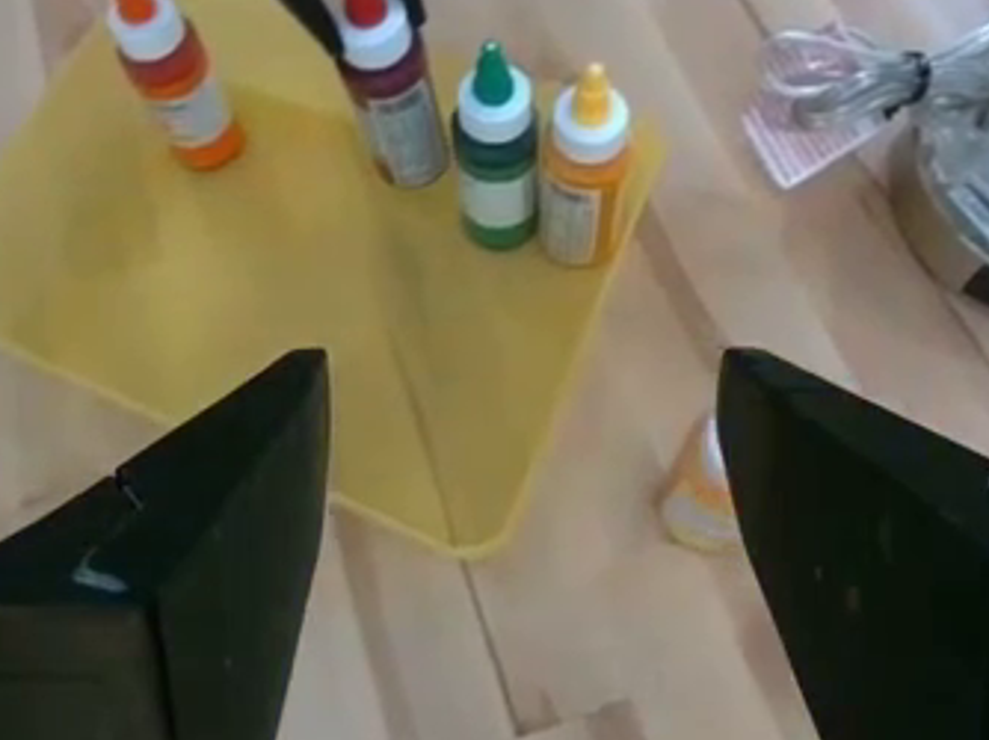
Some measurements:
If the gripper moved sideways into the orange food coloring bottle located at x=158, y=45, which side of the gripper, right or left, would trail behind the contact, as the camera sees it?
right
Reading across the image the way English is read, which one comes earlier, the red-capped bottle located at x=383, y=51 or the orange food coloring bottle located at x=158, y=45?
the orange food coloring bottle
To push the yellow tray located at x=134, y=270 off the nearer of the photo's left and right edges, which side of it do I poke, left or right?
right
